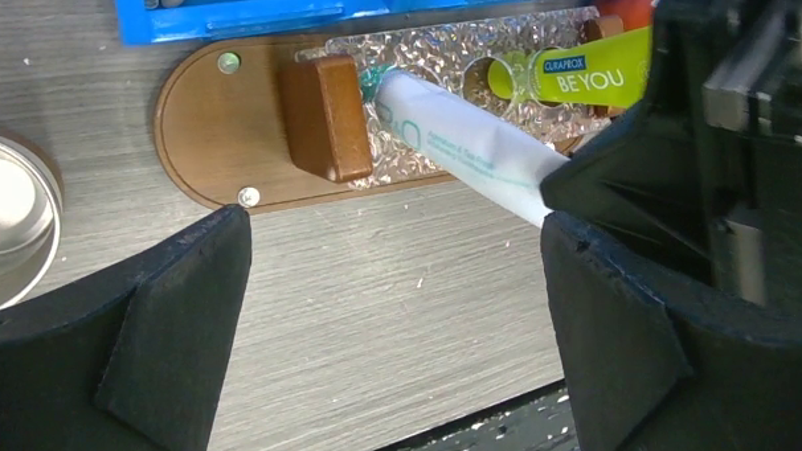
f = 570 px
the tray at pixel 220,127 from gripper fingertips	8 inches.
